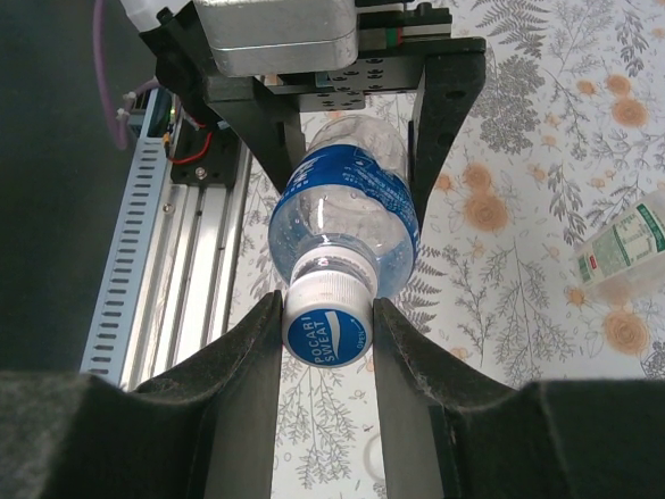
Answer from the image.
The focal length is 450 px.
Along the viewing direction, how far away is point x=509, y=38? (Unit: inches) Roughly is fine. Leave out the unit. 22
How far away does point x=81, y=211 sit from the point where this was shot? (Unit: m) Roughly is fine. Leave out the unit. 0.48
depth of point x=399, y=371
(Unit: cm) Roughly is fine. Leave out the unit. 9
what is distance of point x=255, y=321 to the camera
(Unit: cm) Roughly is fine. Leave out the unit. 12
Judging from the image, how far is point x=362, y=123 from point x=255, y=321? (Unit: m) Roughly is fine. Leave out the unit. 0.15
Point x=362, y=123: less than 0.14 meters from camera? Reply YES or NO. NO.
